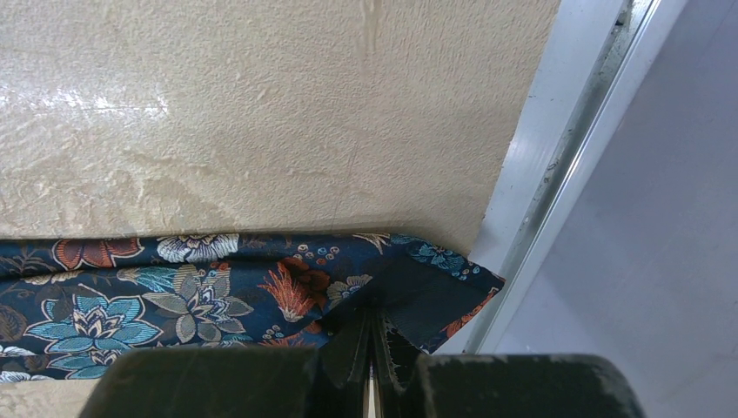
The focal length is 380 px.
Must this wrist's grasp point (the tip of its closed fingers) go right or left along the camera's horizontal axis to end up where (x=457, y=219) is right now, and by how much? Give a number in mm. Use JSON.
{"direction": "right", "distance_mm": 29}

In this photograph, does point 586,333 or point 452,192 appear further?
point 586,333

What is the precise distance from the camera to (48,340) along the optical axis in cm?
12.3

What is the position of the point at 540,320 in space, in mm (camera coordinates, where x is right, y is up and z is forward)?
(83, -54, 188)

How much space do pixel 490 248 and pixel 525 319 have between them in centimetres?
6.1

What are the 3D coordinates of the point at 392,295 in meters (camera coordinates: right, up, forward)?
(0.006, -0.028, 0.128)

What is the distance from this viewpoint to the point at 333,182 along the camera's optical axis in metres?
0.113

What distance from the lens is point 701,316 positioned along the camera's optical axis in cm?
12.1

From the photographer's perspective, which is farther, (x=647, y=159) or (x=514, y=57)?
(x=647, y=159)

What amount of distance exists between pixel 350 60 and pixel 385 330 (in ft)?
0.242

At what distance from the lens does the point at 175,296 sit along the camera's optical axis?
0.119 m

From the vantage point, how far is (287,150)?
0.106 metres

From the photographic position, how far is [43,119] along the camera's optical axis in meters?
0.094

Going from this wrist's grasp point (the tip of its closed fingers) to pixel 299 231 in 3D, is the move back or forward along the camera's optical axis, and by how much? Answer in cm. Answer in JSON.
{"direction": "back", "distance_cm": 2.3}

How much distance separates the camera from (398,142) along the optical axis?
0.107 m

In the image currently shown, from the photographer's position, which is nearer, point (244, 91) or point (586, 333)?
point (244, 91)

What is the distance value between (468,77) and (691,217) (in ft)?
0.289

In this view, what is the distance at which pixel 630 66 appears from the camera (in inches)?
4.72

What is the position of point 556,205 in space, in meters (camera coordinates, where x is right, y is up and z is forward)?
(0.073, 0.003, 0.153)

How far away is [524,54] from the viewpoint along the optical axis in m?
0.095

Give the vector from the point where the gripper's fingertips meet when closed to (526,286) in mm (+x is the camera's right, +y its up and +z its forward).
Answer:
(76, 0, 38)

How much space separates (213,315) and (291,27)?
0.091 meters

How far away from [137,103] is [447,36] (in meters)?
0.079

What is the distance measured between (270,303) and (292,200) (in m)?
0.034

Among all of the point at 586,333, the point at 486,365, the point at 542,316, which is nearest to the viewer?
the point at 486,365

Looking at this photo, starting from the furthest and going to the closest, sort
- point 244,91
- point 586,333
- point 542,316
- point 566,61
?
point 542,316 > point 586,333 > point 566,61 > point 244,91

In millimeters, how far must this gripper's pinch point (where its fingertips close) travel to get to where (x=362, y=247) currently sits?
37
